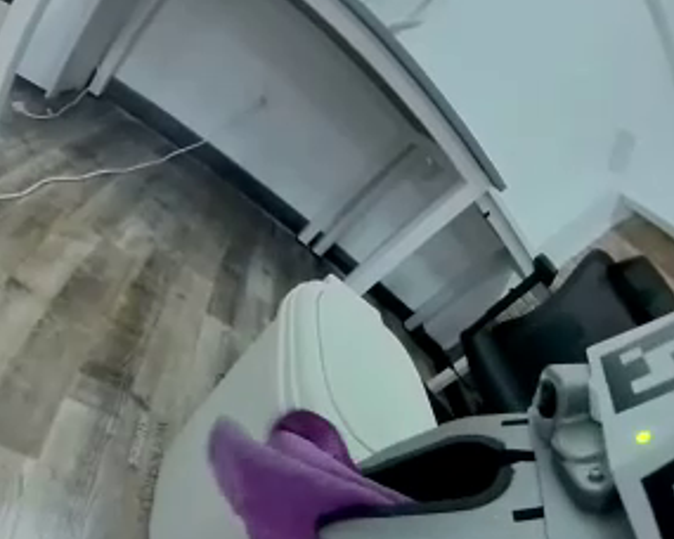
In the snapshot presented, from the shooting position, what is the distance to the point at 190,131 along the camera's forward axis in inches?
60.00

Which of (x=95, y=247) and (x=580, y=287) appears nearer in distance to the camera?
(x=95, y=247)

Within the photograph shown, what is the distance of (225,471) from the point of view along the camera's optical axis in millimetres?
150

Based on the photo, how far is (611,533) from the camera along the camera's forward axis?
0.245 feet

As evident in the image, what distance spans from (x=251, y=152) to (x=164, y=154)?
1.221 feet

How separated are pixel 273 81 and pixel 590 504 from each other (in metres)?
1.66

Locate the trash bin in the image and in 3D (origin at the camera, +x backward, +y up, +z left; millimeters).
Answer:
[313, 391], at (-276, -96, 20)

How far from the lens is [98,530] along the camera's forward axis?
1.150 feet

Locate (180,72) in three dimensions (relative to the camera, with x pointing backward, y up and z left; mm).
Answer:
(-1406, 823, 610)

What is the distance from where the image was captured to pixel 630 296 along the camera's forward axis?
3.703 feet

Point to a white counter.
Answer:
(313, 5)

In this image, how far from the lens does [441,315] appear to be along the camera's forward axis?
2020mm

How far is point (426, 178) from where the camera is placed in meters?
1.67

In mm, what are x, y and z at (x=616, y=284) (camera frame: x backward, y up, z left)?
(-1175, 7, -1043)

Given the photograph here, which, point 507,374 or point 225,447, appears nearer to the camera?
point 225,447

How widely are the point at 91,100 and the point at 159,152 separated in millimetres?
362

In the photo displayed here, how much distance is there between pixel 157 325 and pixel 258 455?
0.69 m

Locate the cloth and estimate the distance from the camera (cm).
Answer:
(282, 481), 14.1 cm

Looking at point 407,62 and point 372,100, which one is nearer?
point 407,62

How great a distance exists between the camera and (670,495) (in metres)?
0.06
